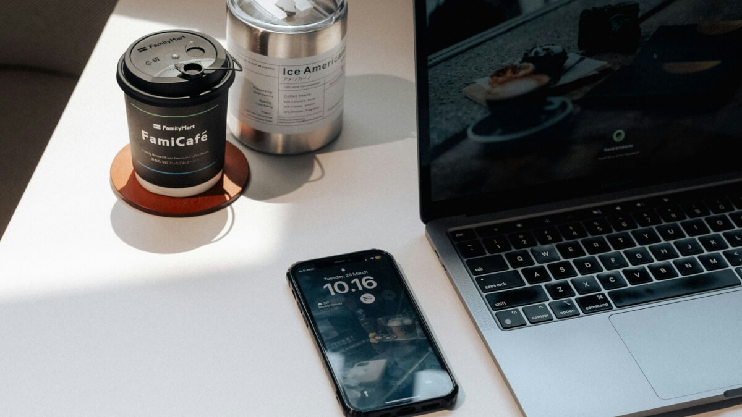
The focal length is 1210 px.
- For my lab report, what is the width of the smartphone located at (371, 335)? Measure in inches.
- 2.8 inches.
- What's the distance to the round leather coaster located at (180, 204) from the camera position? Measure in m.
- 0.889 meters.
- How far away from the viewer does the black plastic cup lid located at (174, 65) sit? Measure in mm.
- 838 millimeters.
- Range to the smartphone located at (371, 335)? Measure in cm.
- 80.2 centimeters.
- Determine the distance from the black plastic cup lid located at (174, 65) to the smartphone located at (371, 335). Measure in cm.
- 23.1 centimeters.
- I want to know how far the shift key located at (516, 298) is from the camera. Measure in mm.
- 825 millimeters.
